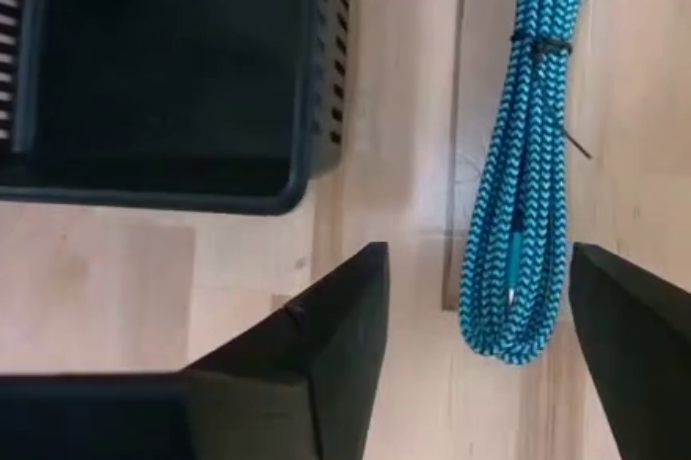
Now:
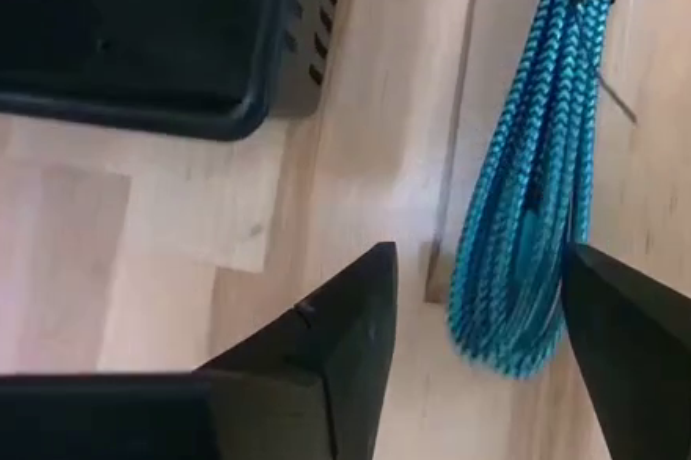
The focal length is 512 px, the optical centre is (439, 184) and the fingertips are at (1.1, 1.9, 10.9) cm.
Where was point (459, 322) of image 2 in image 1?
[469, 324]
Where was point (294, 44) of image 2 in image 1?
[319, 127]
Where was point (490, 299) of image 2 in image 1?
[491, 305]
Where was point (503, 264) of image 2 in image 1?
[498, 277]
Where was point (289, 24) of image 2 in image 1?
[315, 113]
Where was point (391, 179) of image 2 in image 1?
[405, 208]
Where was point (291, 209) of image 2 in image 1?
[326, 243]
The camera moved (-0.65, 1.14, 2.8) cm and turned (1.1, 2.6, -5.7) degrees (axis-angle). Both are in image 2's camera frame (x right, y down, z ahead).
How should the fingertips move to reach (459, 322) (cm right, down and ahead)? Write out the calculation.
In image 1: (469, 324)
Lens distortion: small
With the camera's turn undone = (469, 324) rotated by (-1.1, -2.6, 5.7) degrees = (431, 336)
Shift in x = 431 - 459 = -28 px
Pixels from centre = 431 - 439 = -8 px
Depth = (focal length × move right - pixels from centre × move ahead) / shift = (512 × (-0.65) - (-8) × 2.8) / (-28) = (-332.8 - (-22.4)) / (-28) = -310.4 / (-28) = 11.1 cm
Right of the camera = (x - centre x) × depth / focal length = (459 - 439) × 11.1 / 512 = 0.4 cm
Down from the camera = (y - centre y) × depth / focal length = (322 - 184) × 11.1 / 512 = 3.0 cm
Offset = (right, down, depth) - fingertips = (0.4, 3.0, 11.1) - (1.1, 1.9, 10.9) = (-0.7, 1.1, 0.2) cm
Between the fingers? maybe
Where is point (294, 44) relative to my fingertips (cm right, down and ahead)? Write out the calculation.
In image 1: (319, 127)
Lens distortion: small
With the camera's turn undone = (319, 127) rotated by (-1.1, -2.6, 5.7) degrees = (300, 123)
Shift in y = 123 - 44 = 79 px
Pixels from centre = 123 - 184 = -61 px
Depth = (focal length × move down - pixels from centre × move ahead) / shift = (512 × 1.14 - (-61) × 2.8) / 79 = (583.68 - (-170.8)) / 79 = 754.48 / 79 = 9.6 cm
Right of the camera = (x - centre x) × depth / focal length = (294 - 439) × 9.6 / 512 = -2.7 cm
Down from the camera = (y - centre y) × depth / focal length = (44 - 184) × 9.6 / 512 = -2.6 cm
Offset = (right, down, depth) - fingertips = (-2.7, -2.6, 9.6) - (1.1, 1.9, 10.9) = (-3.8, -4.5, -1.3) cm
Between the fingers? no
